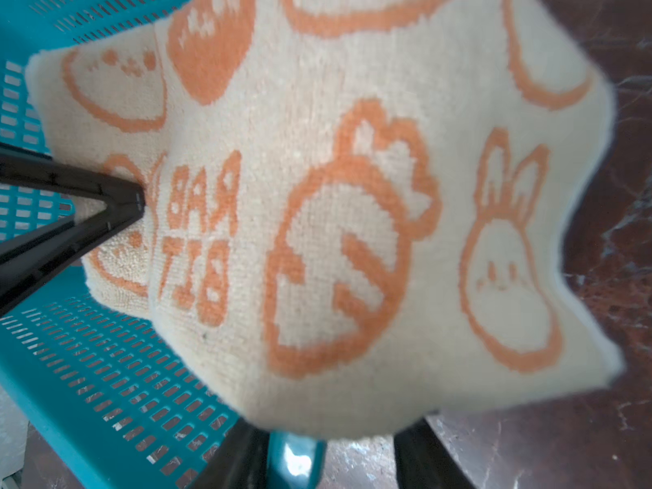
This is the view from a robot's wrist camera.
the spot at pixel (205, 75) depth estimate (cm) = 10
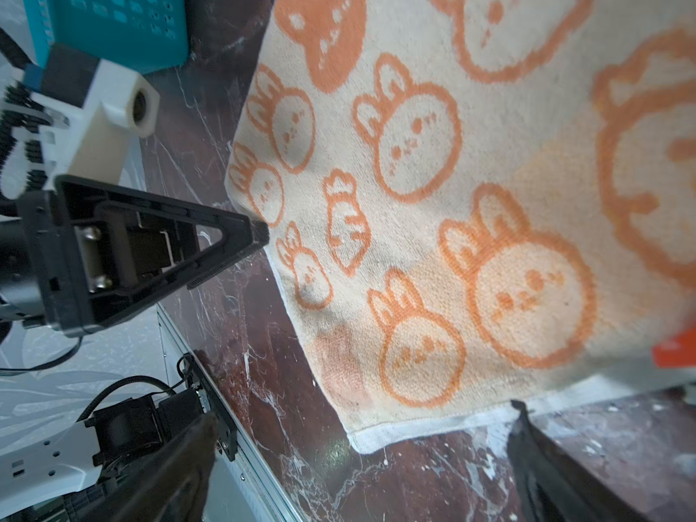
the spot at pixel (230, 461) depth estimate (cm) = 45
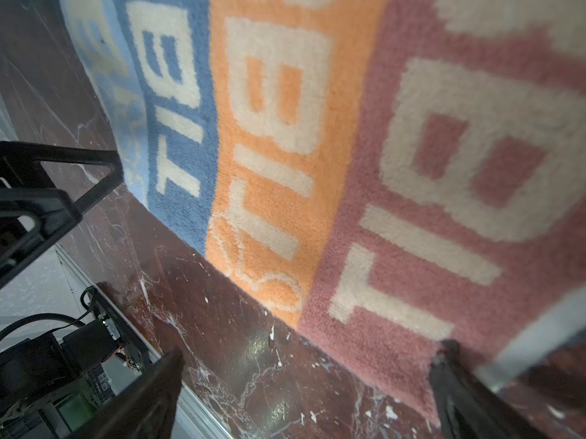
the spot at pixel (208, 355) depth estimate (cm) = 25
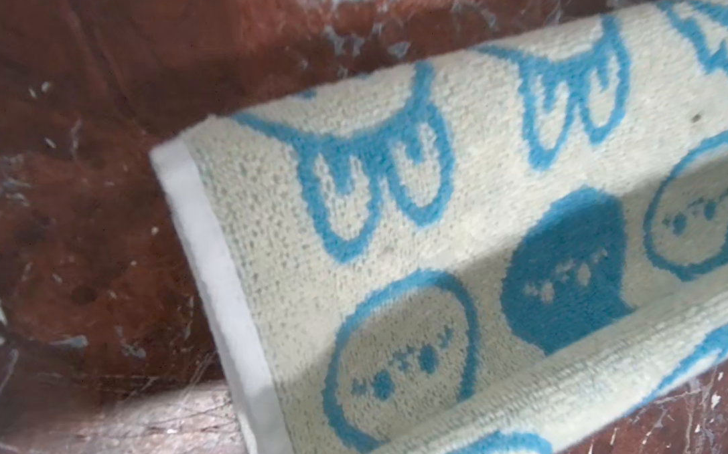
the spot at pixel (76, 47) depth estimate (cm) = 9
